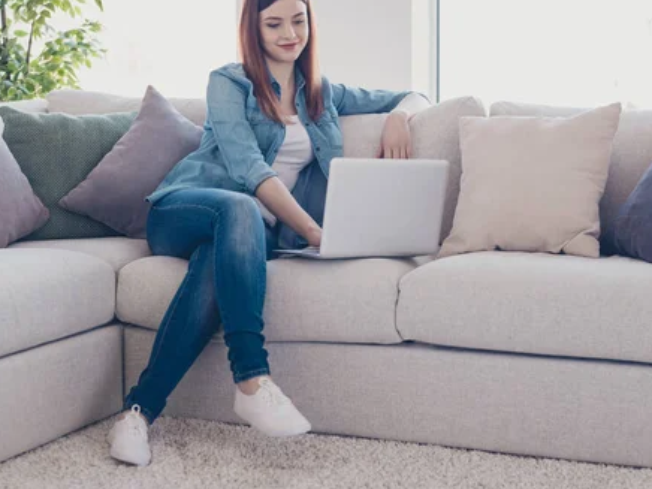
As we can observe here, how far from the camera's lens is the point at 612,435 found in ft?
7.41

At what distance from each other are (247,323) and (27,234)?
1.03 m

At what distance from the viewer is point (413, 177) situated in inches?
97.9

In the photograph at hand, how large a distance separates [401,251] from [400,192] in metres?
0.20

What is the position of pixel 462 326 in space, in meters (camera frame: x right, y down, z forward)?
(0.31, 0.19, 2.33)

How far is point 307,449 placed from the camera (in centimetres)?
240

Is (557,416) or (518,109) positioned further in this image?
(518,109)

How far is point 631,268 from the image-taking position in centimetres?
233

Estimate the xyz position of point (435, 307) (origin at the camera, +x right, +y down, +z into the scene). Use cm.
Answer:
(25, 15, 236)

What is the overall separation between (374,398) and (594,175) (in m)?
0.83

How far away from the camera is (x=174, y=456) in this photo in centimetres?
234

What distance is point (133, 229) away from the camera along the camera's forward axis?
122 inches

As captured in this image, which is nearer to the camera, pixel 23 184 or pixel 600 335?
pixel 600 335

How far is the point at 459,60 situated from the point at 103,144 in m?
1.98

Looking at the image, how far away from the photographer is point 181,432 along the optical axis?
2530 mm

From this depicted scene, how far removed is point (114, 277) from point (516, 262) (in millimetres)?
1053

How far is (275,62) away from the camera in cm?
290

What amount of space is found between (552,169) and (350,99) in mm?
732

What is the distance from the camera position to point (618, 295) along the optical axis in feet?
7.28

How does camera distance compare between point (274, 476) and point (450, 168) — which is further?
point (450, 168)

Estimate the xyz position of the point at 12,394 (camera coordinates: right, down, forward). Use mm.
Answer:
(-709, 338, 2315)
